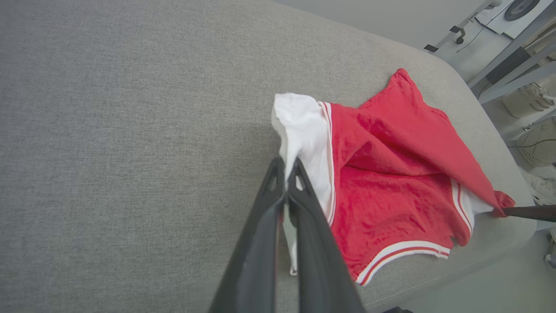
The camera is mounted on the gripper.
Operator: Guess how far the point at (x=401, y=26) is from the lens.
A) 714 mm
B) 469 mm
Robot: A
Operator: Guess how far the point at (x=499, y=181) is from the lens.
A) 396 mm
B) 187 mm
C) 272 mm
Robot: A
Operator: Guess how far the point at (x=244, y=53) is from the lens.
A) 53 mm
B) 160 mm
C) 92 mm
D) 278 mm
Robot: D
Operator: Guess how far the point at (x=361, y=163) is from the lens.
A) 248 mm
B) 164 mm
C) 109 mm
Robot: A
